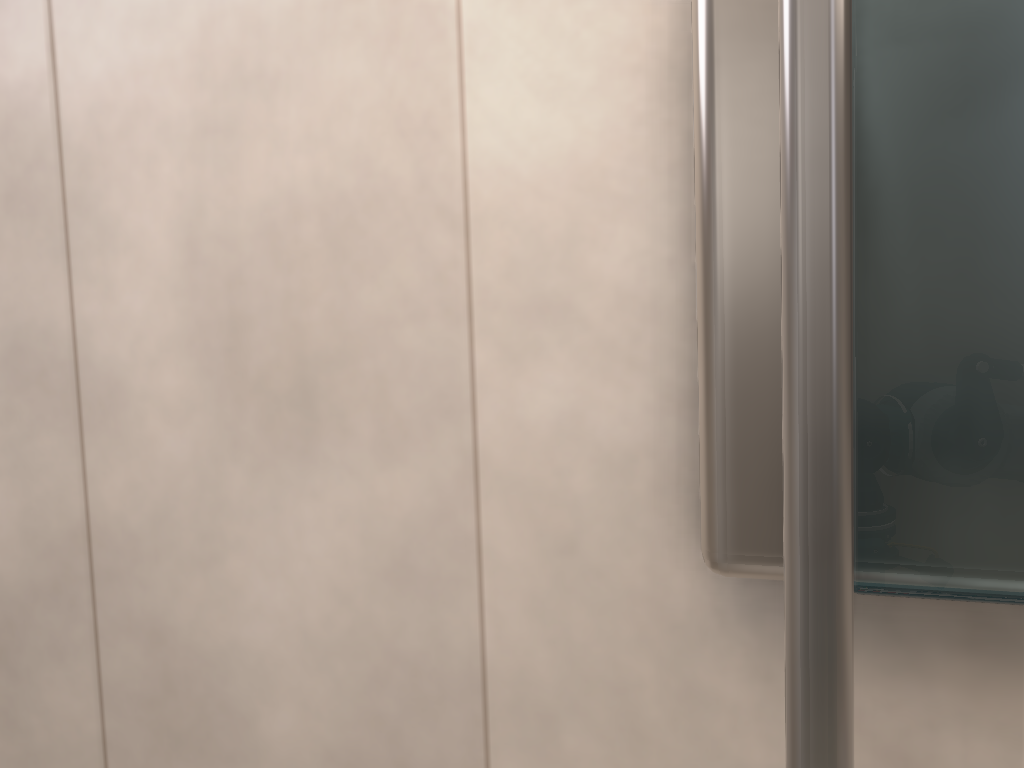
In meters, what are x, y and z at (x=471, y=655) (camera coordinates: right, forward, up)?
(-0.025, 0.570, -0.168)

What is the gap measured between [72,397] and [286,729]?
10.93 inches

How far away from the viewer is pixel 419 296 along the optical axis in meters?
0.56

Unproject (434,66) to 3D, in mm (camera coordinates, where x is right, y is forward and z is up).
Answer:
(-46, 543, 187)

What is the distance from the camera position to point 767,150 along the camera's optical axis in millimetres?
434

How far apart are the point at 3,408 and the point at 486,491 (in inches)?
15.05

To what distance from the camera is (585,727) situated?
54.9 cm

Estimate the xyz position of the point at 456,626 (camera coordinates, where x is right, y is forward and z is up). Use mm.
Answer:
(-34, 572, -150)

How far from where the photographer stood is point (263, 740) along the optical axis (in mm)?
628

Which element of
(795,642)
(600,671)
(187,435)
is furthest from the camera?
(187,435)

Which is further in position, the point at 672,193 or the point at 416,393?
the point at 416,393

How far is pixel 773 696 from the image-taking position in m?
0.51

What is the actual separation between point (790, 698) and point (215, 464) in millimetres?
414

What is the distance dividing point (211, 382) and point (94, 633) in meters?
0.22

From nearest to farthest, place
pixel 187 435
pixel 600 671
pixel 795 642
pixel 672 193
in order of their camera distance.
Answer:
pixel 795 642 → pixel 672 193 → pixel 600 671 → pixel 187 435

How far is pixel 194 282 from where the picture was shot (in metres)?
0.61

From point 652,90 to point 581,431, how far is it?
0.19 metres

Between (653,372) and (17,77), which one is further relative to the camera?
(17,77)

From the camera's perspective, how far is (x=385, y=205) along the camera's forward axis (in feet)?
1.84

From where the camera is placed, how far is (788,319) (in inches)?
13.25

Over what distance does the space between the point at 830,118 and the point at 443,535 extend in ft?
1.13

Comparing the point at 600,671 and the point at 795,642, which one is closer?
the point at 795,642

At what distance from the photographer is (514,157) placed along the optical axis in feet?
1.75
